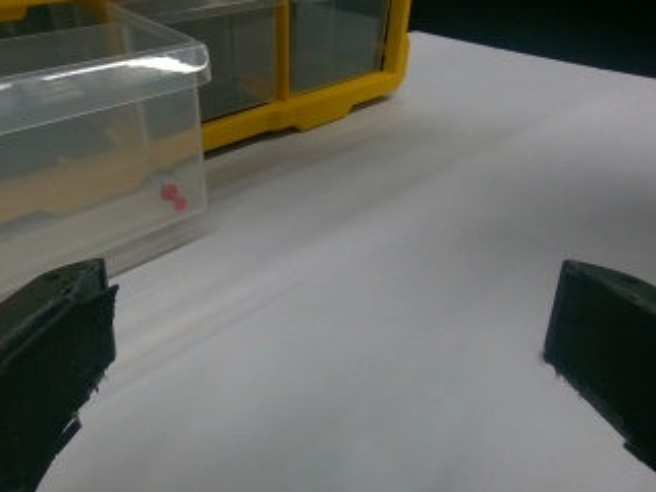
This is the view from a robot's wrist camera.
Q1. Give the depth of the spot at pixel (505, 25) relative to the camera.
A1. 624mm

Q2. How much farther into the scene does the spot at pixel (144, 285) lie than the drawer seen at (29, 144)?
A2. 60mm

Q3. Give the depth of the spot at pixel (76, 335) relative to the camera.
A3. 72mm

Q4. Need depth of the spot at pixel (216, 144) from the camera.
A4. 311mm

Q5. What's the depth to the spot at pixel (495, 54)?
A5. 556mm

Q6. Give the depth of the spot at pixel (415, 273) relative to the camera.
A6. 233mm

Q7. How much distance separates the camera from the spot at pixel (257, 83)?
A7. 324mm

